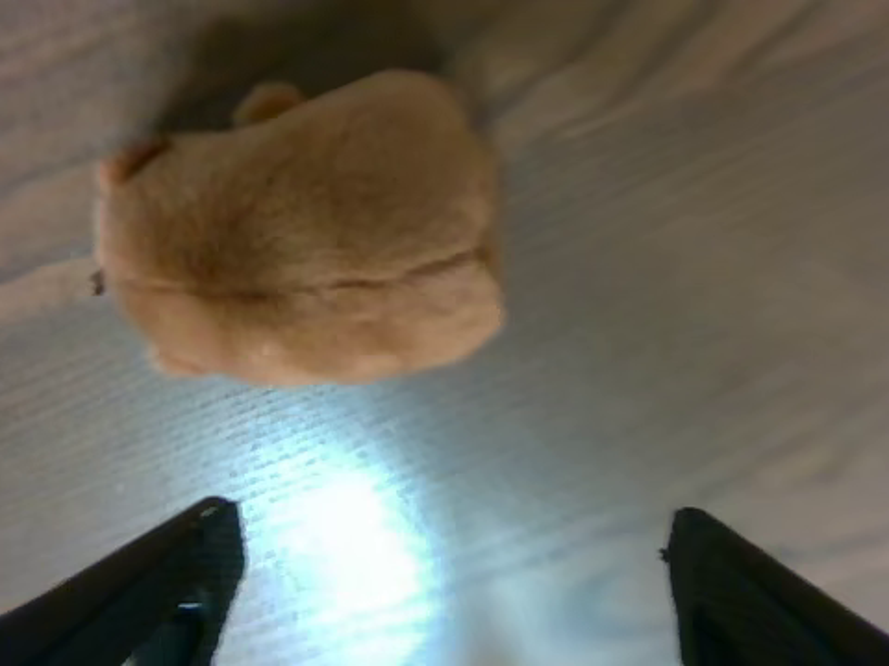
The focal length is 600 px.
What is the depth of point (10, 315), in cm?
20.7
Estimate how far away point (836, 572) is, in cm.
27.8
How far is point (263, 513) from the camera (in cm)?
23.6
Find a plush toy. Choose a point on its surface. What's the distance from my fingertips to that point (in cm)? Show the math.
Where the fingertips would meet: pixel (448, 551), depth ≈ 9.5 cm
Plush toy: pixel (297, 246), depth ≈ 14.3 cm
Forward = object depth - fingertip depth = 14.3 - 9.5 = 4.8 cm
Right of the fingertips ≈ -3.6 cm
Down from the fingertips ≈ -5.5 cm
Distance = √(forward² + right² + down²) = √(4.8² + (-3.6)² + (-5.5)²) = 8.1 cm
